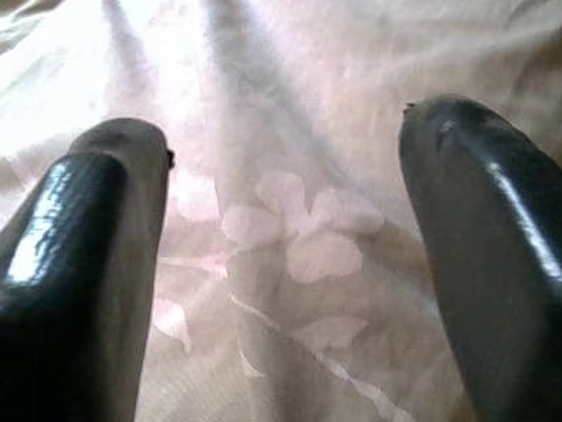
### I'd like the distance from the camera to pixel column 130, row 379. [cm] Roughly is fine. Just the number.
7

### I'd like the distance from the camera to pixel column 302, row 100. [cm] Roughly is fine. Just the number.
22

### I'd like the distance from the camera to pixel column 159, row 109. [cm] Roughly is fine. Just the number.
25

### I'd like the distance from the camera to pixel column 318, row 175. [cm] Roughly is fine. Just the number.
18

### I'd like the distance from the camera to pixel column 198, row 196. [cm] Roughly is fine. Just the number.
20

